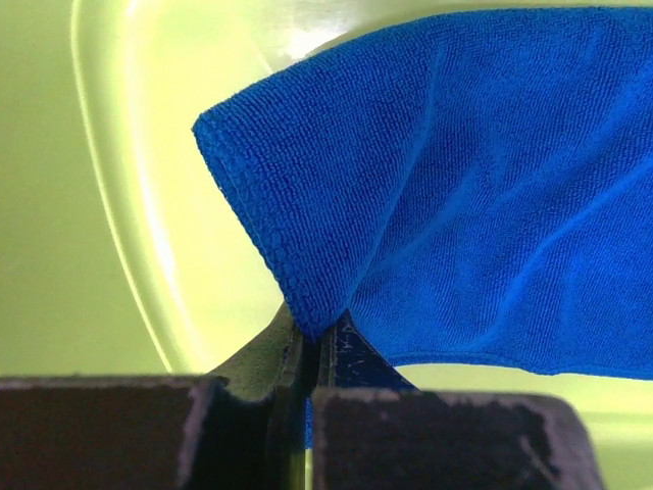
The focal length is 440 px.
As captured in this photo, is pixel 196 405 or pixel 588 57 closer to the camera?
pixel 196 405

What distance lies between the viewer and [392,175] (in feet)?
0.421

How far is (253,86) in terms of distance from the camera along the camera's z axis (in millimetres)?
111

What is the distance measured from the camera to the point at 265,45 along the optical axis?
0.520 ft

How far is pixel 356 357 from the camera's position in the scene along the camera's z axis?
0.087 m

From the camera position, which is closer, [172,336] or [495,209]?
[495,209]

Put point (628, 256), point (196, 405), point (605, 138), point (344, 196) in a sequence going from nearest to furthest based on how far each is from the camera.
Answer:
point (196, 405)
point (344, 196)
point (605, 138)
point (628, 256)

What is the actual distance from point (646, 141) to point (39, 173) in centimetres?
20.9

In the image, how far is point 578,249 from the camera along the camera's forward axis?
16.5cm

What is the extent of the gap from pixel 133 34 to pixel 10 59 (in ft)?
0.133

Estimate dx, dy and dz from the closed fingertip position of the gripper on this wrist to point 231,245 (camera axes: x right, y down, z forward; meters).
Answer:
(-0.042, -0.018, 0.053)

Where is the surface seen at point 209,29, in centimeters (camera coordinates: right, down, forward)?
(-4.2, -7.7, 15.9)

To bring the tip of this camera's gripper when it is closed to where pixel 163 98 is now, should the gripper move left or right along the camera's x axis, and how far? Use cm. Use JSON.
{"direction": "left", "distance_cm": 6.2}

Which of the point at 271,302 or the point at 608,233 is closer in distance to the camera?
the point at 608,233

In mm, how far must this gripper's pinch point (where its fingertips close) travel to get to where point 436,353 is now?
68

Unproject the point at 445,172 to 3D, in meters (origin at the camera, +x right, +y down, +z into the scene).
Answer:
(0.042, -0.025, 0.153)

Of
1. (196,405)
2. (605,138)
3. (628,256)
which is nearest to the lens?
(196,405)

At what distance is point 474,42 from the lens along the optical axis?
0.444 feet

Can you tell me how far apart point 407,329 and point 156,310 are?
126mm

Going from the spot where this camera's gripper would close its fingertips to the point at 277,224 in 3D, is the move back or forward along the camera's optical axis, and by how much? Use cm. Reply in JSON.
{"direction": "back", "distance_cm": 4.4}

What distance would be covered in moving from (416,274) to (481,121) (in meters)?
0.061

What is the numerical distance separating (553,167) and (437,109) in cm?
4.7

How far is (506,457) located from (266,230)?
3.20 inches

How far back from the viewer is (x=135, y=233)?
0.653 ft

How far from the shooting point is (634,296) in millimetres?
173

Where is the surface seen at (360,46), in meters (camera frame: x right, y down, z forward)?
(0.010, -0.057, 0.126)

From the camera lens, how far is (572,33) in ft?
0.434
